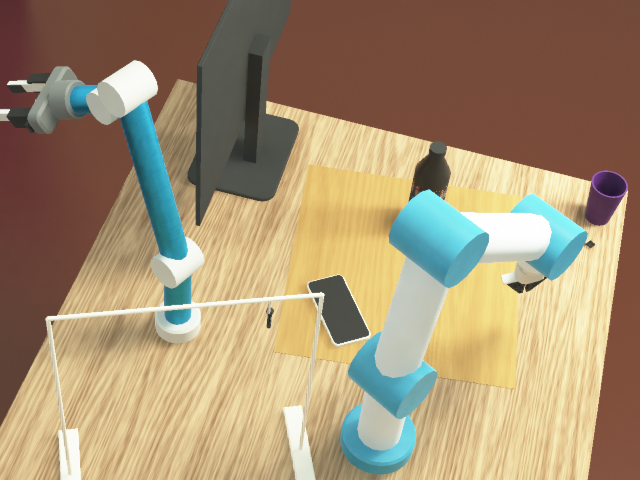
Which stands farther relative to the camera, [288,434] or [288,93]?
[288,93]

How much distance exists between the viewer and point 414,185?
2200mm

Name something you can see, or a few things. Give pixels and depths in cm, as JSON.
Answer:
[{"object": "monitor", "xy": [236, 102], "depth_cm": 214.5}]

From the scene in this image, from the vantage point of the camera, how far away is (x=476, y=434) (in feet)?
6.597

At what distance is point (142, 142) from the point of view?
179.5cm

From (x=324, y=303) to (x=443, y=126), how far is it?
5.716ft

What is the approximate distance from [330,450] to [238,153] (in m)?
0.653

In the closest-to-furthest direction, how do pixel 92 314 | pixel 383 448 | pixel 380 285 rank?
pixel 92 314 → pixel 383 448 → pixel 380 285

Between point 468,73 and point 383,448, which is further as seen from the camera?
point 468,73

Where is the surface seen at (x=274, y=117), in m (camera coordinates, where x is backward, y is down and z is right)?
(-2.423, -0.240, -0.089)

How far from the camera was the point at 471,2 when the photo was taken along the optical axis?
4176 millimetres

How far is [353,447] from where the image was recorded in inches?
76.22

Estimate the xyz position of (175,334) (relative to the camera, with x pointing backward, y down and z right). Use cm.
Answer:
(-205.1, 15.7, -24.0)

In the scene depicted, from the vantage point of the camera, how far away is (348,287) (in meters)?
2.172

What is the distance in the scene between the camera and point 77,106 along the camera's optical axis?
6.436 ft

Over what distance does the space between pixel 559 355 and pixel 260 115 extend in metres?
0.686

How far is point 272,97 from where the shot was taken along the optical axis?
12.474 ft

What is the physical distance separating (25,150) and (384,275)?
1708mm
